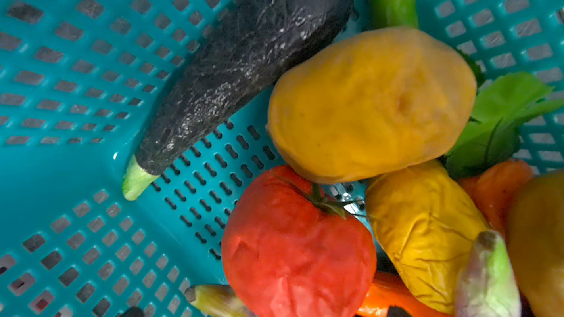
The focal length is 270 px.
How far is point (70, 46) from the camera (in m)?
0.09
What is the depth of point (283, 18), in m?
0.11
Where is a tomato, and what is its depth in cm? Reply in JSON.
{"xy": [298, 254], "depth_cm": 10.7}
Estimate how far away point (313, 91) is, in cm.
10.3
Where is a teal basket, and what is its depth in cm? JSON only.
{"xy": [39, 39], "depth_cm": 8.1}
